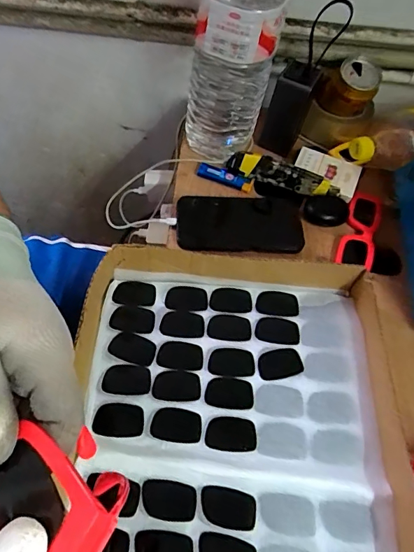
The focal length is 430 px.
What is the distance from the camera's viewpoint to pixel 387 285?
1.881 feet

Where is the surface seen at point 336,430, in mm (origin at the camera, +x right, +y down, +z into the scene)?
(126, 150, 468)

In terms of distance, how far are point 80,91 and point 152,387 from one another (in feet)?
1.765

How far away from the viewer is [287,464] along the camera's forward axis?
1.474ft

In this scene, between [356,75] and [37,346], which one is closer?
[37,346]

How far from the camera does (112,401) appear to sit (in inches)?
17.54

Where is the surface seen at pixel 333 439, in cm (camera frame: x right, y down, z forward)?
(12.1, 15.7, 46.5)

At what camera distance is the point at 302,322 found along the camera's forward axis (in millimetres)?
521

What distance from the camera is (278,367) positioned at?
0.490 meters

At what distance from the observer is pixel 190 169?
2.035 feet

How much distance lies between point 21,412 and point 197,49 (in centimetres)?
44.7

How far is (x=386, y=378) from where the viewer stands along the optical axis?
20.20 inches

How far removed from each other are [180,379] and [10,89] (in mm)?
604

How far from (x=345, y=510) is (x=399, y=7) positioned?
659 mm

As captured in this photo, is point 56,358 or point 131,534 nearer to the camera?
point 56,358

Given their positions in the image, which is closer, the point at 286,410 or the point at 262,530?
the point at 262,530

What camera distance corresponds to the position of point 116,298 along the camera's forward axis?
497mm

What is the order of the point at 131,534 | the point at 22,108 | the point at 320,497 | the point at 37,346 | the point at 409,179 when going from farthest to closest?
the point at 22,108 > the point at 409,179 > the point at 320,497 > the point at 131,534 > the point at 37,346

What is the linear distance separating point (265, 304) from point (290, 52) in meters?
0.381

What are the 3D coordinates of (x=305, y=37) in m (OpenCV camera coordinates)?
(0.144, -0.349, 0.599)

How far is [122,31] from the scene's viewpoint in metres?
0.573

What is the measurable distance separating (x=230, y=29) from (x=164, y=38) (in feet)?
0.592

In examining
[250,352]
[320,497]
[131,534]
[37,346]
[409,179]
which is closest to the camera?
[37,346]
